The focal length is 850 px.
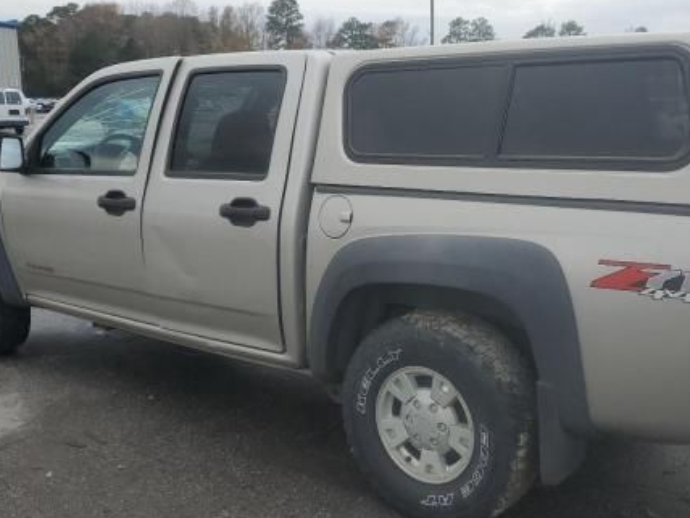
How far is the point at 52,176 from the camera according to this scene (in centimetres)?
488

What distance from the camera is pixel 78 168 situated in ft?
15.8

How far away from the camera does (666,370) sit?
2.67 meters

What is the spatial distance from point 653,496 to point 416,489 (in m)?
1.12

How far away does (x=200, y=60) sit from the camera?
428 centimetres

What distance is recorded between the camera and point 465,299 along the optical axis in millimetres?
3230

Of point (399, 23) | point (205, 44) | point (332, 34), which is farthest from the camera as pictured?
point (205, 44)

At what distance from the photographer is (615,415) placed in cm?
282

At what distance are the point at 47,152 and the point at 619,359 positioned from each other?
358 centimetres

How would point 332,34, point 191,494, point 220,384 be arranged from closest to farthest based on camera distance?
point 191,494, point 220,384, point 332,34

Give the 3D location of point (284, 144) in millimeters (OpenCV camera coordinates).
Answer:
(-259, -495, 3726)

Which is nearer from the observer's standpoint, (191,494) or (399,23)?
(191,494)

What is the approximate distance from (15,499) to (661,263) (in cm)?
281

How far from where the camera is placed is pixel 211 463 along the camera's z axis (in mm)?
4021

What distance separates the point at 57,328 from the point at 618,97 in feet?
16.0

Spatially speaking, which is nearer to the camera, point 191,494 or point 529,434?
point 529,434

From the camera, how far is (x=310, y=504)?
11.8ft

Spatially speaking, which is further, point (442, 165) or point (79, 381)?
point (79, 381)

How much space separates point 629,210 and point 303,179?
1.44m

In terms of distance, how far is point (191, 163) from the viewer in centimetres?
419

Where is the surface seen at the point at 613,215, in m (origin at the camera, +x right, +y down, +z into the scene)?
(0.89, -0.14, 2.76)

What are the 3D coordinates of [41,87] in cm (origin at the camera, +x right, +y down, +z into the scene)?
(-2534, -1426, 7355)

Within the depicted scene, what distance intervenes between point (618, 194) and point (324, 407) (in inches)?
98.6
